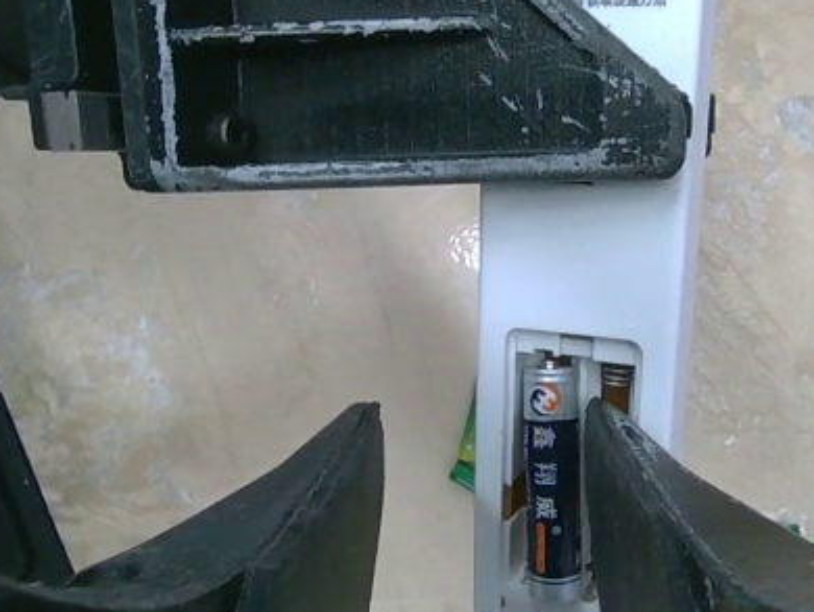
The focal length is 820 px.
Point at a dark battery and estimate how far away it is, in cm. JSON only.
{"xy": [549, 408], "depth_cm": 14.3}
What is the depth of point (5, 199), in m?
0.440
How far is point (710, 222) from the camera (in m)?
0.408
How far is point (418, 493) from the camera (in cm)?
37.9
